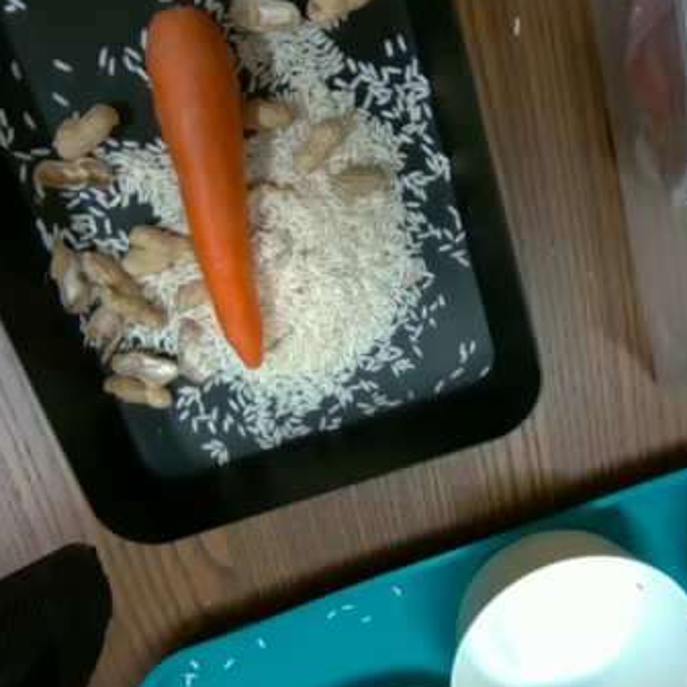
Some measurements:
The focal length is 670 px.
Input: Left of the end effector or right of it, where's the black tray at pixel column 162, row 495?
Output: Left.
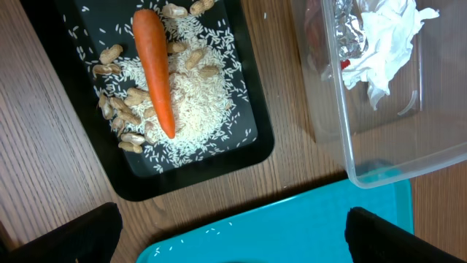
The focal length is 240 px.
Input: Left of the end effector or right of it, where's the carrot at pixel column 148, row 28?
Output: Left.
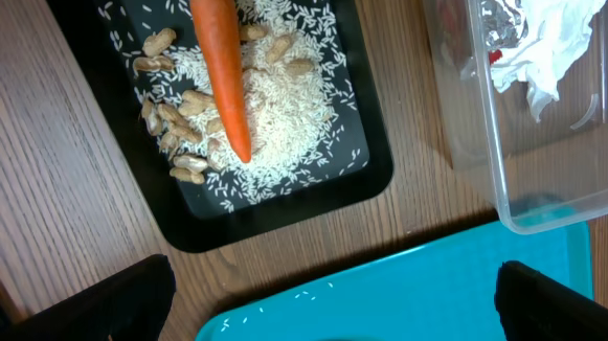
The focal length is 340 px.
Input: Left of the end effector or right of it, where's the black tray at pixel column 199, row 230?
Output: Left.
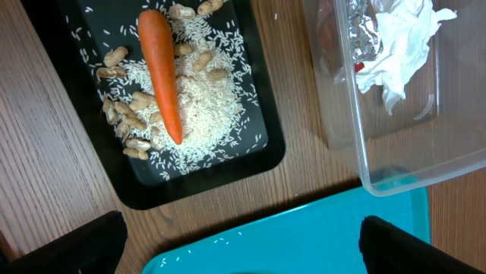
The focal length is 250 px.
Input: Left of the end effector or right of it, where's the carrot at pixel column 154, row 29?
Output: Left.
